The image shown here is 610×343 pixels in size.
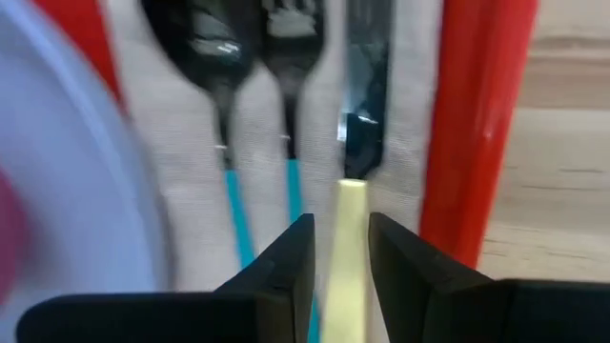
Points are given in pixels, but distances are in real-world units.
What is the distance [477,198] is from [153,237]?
4.77 inches

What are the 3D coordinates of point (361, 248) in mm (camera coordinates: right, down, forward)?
(21, 30, 122)

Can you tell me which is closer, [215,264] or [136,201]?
[136,201]

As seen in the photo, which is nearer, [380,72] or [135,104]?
[380,72]

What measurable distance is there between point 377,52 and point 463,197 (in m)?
0.056

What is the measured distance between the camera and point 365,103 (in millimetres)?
108

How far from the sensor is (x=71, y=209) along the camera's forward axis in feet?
0.524

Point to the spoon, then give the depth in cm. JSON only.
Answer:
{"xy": [205, 48], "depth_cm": 11.6}

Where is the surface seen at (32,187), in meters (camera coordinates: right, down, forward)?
(-0.146, 0.007, 0.161)

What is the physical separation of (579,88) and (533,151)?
24 millimetres

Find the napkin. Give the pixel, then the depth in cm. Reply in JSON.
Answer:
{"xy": [191, 191], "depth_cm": 13.6}

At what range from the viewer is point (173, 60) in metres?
0.121

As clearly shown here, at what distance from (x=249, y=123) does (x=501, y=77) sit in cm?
8.6

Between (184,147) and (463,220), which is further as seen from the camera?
(184,147)

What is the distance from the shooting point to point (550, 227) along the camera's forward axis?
114mm

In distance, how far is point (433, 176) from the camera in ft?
0.351

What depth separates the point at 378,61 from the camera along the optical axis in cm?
10.3

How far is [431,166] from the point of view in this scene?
0.107 meters

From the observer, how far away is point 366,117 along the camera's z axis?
10.9 centimetres
